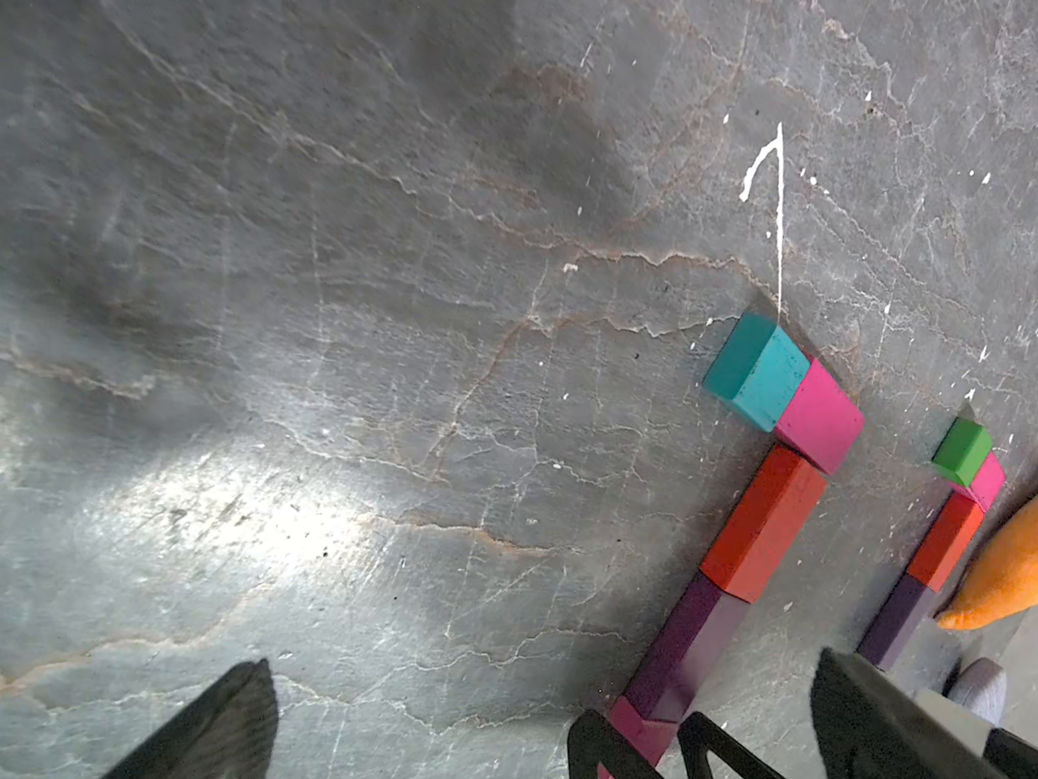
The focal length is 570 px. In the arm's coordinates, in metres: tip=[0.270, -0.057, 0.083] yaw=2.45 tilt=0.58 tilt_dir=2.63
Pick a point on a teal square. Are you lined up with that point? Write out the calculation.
Teal square: at (757, 368)
Spot straight below the gripper: (402, 497)
Gap right in the picture ≈ 0.119 m
Gap up in the picture ≈ 0.017 m
Picture right, in the arm's axes = (cos(yaw), sin(yaw)) = (cos(2.45), sin(2.45)) = (-0.770, 0.638)
Picture up, in the arm's axes = (-sin(yaw), cos(yaw)) = (-0.638, -0.770)
Move = gap right * picture right + gap up * picture up = 0.119 * (-0.770, 0.638) + 0.017 * (-0.638, -0.770) = (-0.102, 0.063) m
Goal = tip + move = (0.270, -0.057) + (-0.102, 0.063) = (0.168, 0.006) m
Distance to move = sqrt((-0.102)^2 + 0.063^2) = 0.120 m
Lined up (within 0.02 m)? 0.120 >= 0.02, so no
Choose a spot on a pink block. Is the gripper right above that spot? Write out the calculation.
Pink block: at (825, 415)
Spot straight below the gripper: (402, 497)
Gap right in the picture ≈ 0.165 m
Gap up in the picture ≈ -0.011 m (measured in the arm's xy plane; from this camera angle, the point appears above the landing spot)
Picture right, in the arm's axes = (cos(yaw), sin(yaw)) = (cos(2.45), sin(2.45)) = (-0.770, 0.638)
Picture up, in the arm's axes = (-sin(yaw), cos(yaw)) = (-0.638, -0.770)
Move = gap right * picture right + gap up * picture up = 0.165 * (-0.770, 0.638) + (-0.011) * (-0.638, -0.770) = (-0.120, 0.114) m
Goal = tip + move = (0.270, -0.057) + (-0.120, 0.114) = (0.150, 0.057) m
Distance to move = sqrt((-0.120)^2 + 0.114^2) = 0.166 m
Lined up (within 0.02 m)? 0.166 >= 0.02, so no
